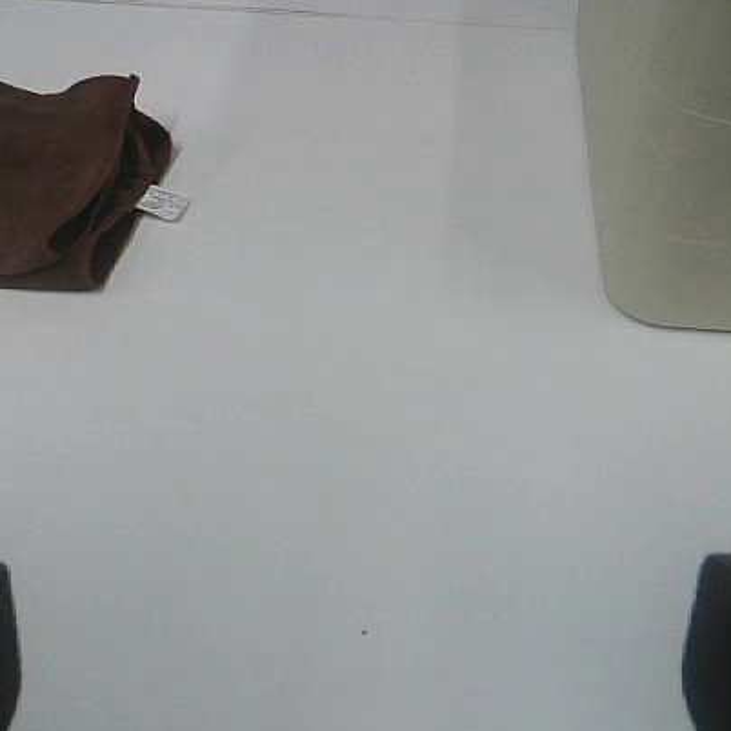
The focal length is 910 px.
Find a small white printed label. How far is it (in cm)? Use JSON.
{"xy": [159, 202], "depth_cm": 54.7}
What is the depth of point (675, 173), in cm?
41.1
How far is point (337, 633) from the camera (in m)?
0.379
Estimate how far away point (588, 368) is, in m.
0.468
